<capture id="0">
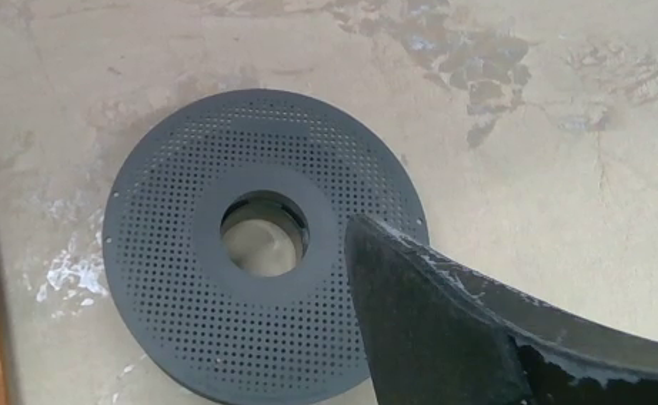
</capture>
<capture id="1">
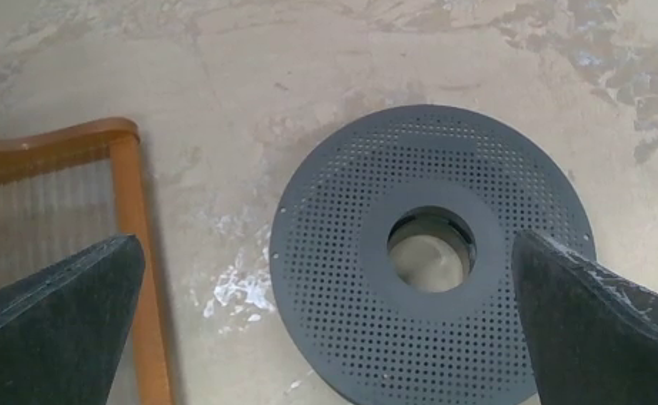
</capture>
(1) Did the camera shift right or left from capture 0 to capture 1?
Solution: left
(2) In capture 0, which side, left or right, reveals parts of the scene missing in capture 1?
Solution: right
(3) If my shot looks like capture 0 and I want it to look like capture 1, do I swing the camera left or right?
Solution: left
